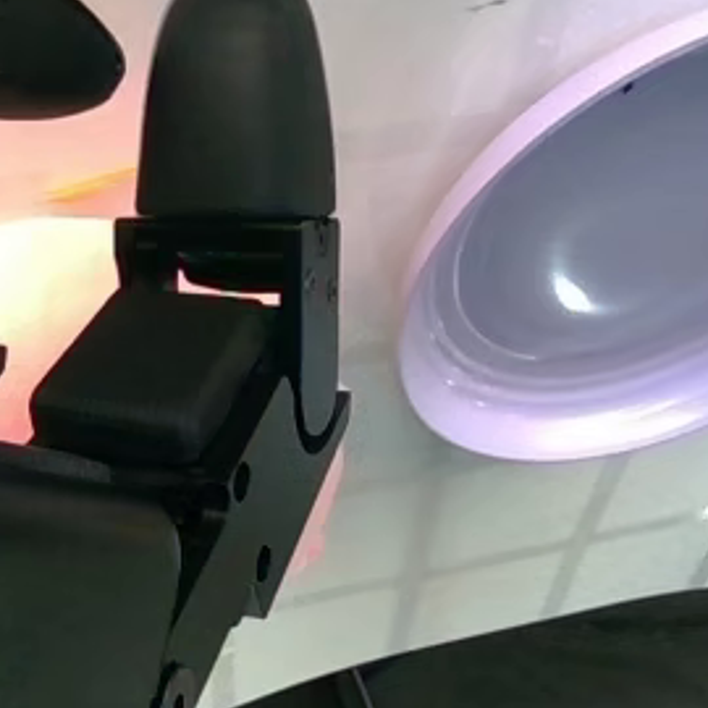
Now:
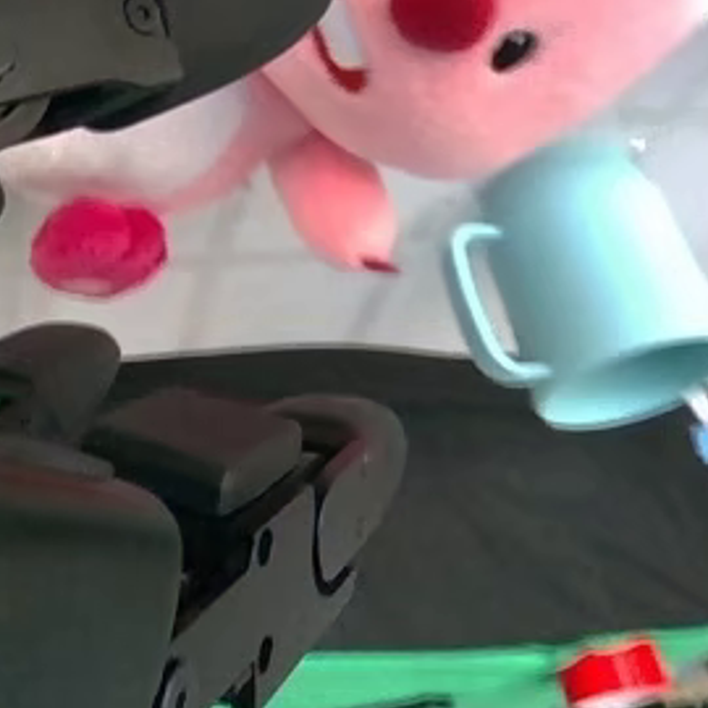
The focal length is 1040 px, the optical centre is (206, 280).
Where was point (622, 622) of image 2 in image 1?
out of view
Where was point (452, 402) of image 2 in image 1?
out of view
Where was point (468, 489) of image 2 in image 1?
out of view
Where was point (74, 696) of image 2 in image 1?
on the gripper
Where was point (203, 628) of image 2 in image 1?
on the gripper
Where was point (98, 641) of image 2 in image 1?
on the gripper
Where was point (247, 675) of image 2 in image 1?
on the gripper
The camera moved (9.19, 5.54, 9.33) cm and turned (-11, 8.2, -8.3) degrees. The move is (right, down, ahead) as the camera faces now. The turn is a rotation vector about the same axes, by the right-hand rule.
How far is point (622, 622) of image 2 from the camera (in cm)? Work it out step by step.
Same point in image 1: out of view, so can't triangulate
Depth by eye ≈ 86.6 cm
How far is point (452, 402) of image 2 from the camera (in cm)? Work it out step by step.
Same point in image 1: out of view, so can't triangulate
Depth by eye ≈ 91.4 cm
